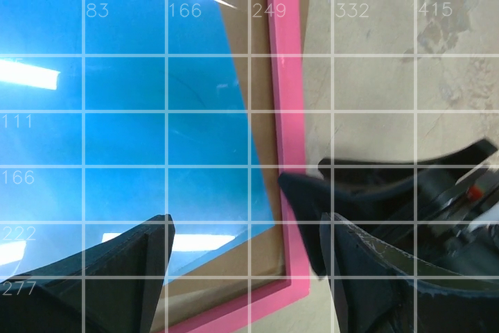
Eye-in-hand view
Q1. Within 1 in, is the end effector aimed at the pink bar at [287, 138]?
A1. no

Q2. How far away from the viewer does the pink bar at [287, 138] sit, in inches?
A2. 9.5

